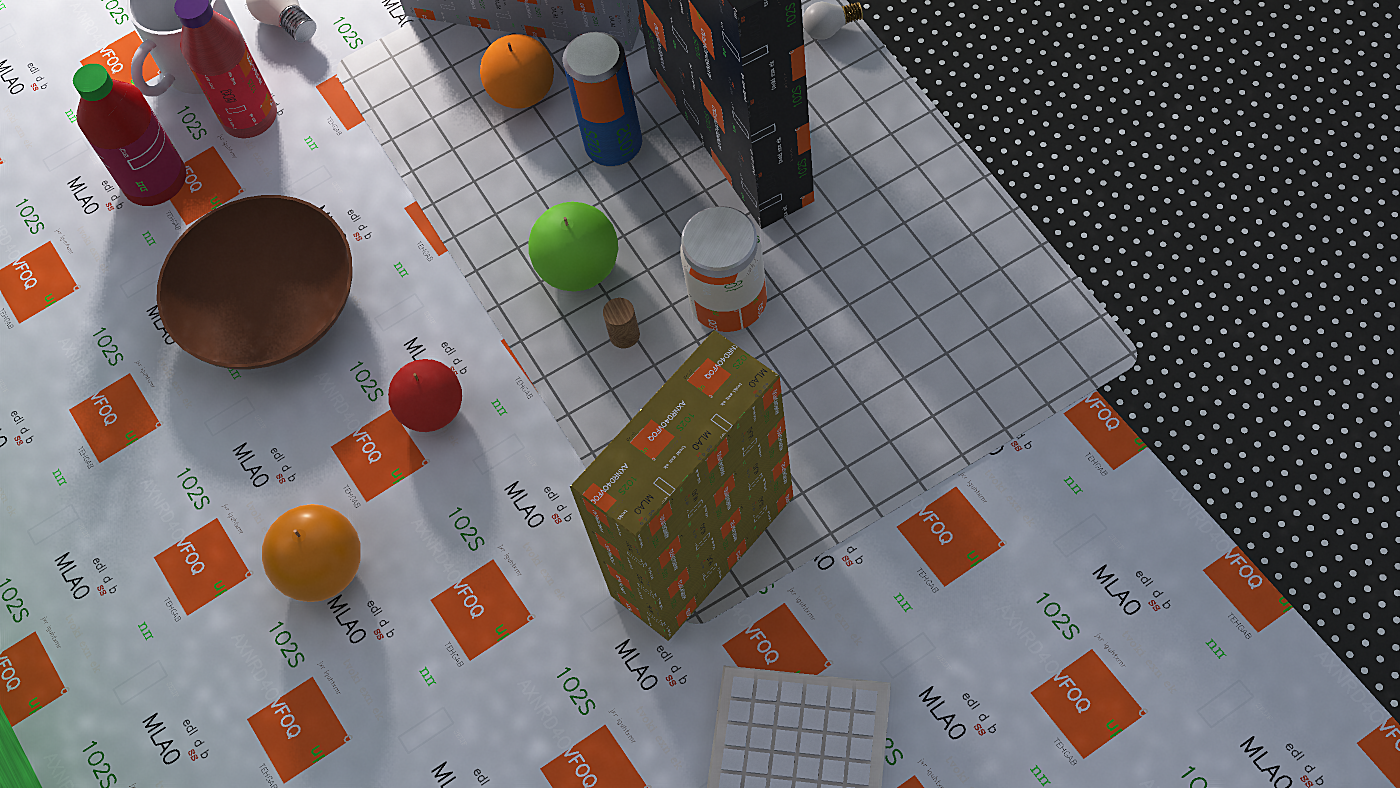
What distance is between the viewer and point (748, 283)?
59.72 inches

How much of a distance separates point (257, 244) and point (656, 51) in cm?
39.7

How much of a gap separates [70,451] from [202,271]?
0.636 ft

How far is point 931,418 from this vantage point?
5.007 feet

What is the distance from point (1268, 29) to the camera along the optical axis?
9.185ft

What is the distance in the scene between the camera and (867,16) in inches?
113.35

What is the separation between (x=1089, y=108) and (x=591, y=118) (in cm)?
135.9

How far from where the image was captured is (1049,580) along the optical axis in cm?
145.5

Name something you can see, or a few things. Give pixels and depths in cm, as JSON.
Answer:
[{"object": "box", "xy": [688, 484], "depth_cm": 129.2}]

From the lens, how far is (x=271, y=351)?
1606mm

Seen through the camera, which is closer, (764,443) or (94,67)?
(764,443)

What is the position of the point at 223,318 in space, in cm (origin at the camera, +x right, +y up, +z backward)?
(-42.0, 6.7, -162.9)

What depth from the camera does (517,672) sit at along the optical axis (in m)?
1.460

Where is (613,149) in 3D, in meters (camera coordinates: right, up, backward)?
(-0.077, 0.217, -1.640)

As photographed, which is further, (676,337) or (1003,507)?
(676,337)

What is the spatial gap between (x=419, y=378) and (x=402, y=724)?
0.282m

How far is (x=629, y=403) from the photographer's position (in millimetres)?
1558

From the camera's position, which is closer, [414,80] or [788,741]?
[788,741]
